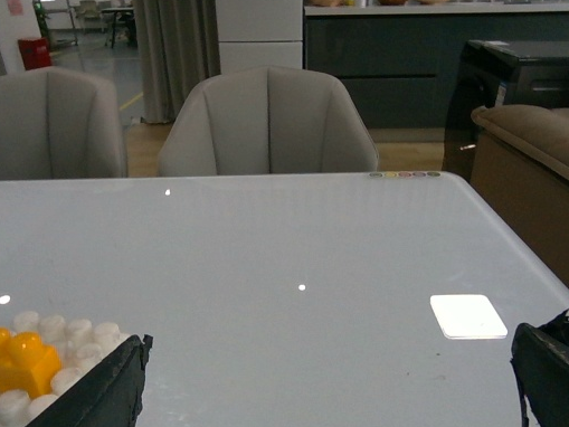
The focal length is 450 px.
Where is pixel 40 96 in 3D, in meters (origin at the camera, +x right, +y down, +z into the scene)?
(-0.576, -0.276, 1.050)

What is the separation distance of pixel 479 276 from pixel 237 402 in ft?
1.17

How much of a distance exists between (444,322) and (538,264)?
0.20 meters

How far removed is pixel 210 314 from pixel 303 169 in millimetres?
558

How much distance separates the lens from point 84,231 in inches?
27.39

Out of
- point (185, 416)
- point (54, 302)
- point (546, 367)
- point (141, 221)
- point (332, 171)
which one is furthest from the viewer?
point (332, 171)

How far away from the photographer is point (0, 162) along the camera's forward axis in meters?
1.07

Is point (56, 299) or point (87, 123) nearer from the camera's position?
point (56, 299)

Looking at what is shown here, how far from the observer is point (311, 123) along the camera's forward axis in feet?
3.24

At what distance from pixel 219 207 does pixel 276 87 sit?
1.191 ft

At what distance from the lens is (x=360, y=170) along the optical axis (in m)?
0.93

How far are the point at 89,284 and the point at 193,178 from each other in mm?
359

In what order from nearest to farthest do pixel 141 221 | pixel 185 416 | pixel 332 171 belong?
pixel 185 416 < pixel 141 221 < pixel 332 171

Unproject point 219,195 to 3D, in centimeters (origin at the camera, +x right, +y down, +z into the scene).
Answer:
(-11.9, -3.3, 81.5)

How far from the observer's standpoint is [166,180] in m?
0.87

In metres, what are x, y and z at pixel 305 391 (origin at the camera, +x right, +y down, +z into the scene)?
(0.020, 0.168, 0.409)

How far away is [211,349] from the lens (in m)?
0.46

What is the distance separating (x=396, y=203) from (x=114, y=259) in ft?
1.53

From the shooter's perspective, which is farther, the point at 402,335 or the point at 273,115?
the point at 273,115

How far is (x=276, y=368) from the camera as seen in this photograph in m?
0.43

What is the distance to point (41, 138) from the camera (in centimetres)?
106.8

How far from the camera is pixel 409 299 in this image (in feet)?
1.75

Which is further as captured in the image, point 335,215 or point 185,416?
point 335,215
